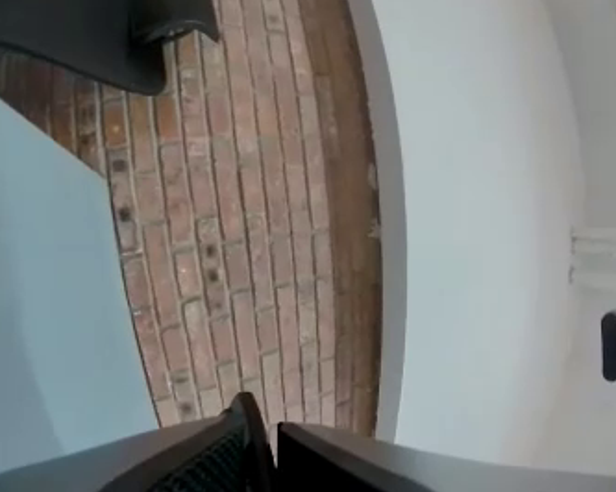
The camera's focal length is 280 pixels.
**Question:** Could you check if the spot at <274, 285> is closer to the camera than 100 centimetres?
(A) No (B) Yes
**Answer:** (B)

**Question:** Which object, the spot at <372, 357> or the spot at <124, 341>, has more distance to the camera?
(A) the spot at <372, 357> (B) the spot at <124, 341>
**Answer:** (A)

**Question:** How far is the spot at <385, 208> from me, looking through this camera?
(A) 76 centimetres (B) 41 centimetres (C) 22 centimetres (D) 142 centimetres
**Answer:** (A)

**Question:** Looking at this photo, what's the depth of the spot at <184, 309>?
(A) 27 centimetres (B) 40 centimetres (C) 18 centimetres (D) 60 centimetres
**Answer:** (D)

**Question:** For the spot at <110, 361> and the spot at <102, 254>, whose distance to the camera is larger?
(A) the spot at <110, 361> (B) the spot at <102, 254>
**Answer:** (B)

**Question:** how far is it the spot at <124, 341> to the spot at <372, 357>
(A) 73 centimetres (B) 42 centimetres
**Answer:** (A)

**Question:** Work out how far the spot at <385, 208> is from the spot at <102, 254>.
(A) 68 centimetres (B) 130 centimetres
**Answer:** (A)

